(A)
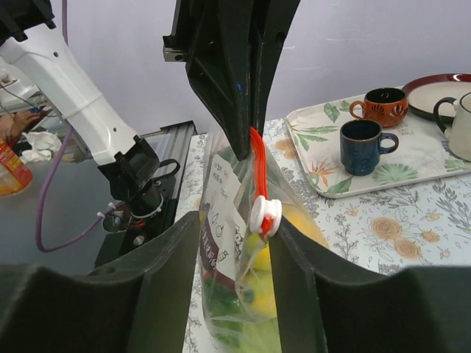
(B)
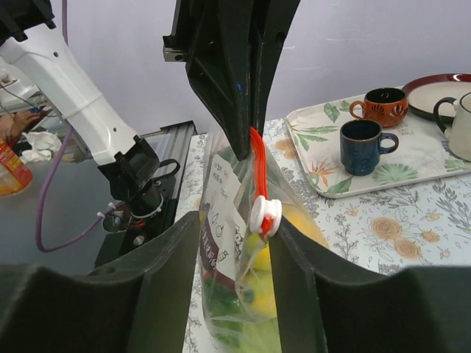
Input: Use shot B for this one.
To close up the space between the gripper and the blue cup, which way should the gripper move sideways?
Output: right
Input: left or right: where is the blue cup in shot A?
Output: right
